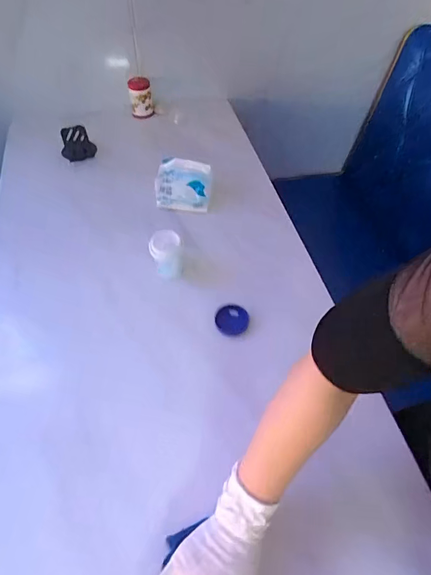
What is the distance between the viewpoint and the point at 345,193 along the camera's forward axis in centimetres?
111.9

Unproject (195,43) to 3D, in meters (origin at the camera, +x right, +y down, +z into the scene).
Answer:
(-0.050, -0.622, 0.963)

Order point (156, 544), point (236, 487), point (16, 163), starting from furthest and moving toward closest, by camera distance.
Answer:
point (16, 163) → point (156, 544) → point (236, 487)

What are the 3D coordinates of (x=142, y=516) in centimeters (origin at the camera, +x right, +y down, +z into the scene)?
(-9.5, 29.8, 49.2)

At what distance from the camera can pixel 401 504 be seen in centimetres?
49.1

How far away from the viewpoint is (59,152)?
0.906 m

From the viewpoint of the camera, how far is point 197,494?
0.512 meters

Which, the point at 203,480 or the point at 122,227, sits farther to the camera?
the point at 122,227

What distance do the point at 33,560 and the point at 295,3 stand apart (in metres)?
1.013

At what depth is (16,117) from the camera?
1269mm

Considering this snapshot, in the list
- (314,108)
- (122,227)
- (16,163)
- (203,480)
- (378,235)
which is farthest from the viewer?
(314,108)

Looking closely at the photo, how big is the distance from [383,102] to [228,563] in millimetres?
1161

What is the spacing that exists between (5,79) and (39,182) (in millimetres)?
533

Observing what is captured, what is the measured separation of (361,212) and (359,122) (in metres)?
0.639

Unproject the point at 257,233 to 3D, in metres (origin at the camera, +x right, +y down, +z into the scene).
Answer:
(0.087, -0.112, 0.779)

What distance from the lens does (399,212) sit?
1040 millimetres

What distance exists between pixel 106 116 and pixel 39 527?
0.917 meters

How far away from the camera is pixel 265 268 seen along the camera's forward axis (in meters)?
0.725

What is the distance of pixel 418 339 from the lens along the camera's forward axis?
287mm

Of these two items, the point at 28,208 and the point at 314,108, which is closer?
the point at 28,208

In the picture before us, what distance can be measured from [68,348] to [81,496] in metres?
0.213

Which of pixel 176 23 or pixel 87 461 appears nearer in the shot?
pixel 87 461

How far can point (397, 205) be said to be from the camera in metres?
1.031
